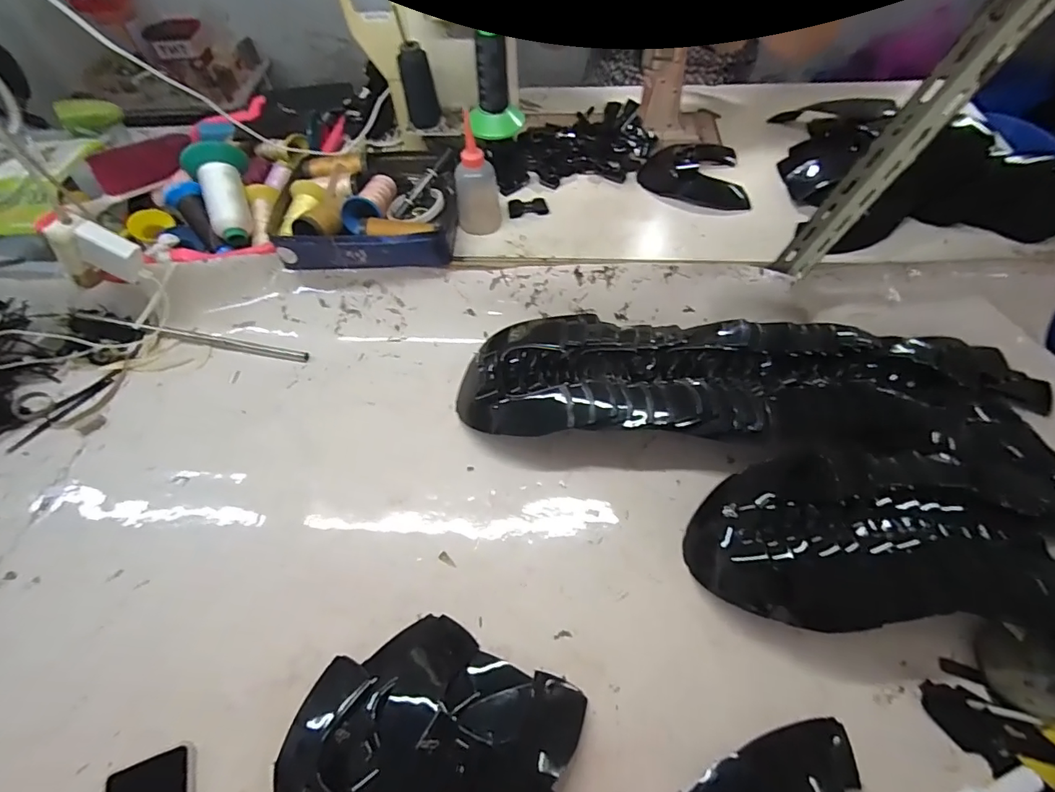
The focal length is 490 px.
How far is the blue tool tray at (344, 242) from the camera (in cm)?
74.3
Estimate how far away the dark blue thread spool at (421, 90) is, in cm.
73.9
